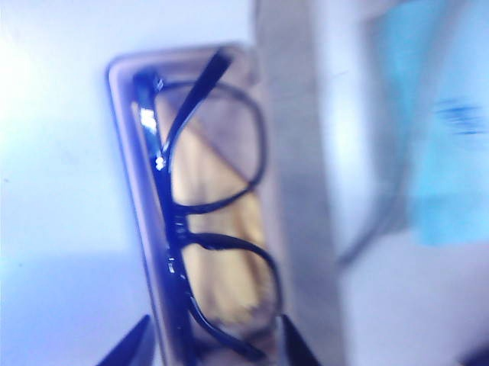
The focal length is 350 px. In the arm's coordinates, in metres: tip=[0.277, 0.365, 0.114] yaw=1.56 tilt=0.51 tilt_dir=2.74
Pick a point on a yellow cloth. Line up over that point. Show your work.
Yellow cloth: at (224, 254)
Going straight down, the gripper lands at: (199, 241)
Error right in the picture ~ 0.013 m
Error up in the picture ~ -0.007 m
Picture right, in the arm's axes = (cos(yaw), sin(yaw)) = (cos(1.56), sin(1.56)) = (0.011, 1.000)
Picture up, in the arm's axes = (-sin(yaw), cos(yaw)) = (-1.000, 0.011)
Move = error right * picture right + error up * picture up = 0.013 * (0.011, 1.000) + (-0.007) * (-1.000, 0.011) = (0.007, 0.013) m
Goal = tip + move = (0.277, 0.365) + (0.007, 0.013) = (0.284, 0.378) m
Length of the move = sqrt(0.007**2 + 0.013**2) = 0.015 m
Lined up before the move (within 0.02 m)? 0.015 < 0.02, so yes
